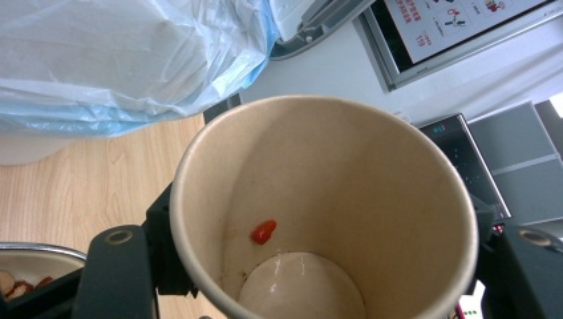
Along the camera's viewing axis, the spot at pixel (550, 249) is 6.0 centimetres out.
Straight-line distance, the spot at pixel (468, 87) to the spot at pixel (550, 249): 148.8 centimetres.
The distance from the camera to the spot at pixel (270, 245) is 13.7 centimetres.
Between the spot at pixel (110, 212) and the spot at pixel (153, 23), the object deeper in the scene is the spot at pixel (110, 212).
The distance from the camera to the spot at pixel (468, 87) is 128.0 centimetres.
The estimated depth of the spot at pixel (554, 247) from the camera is 6.1 centimetres.
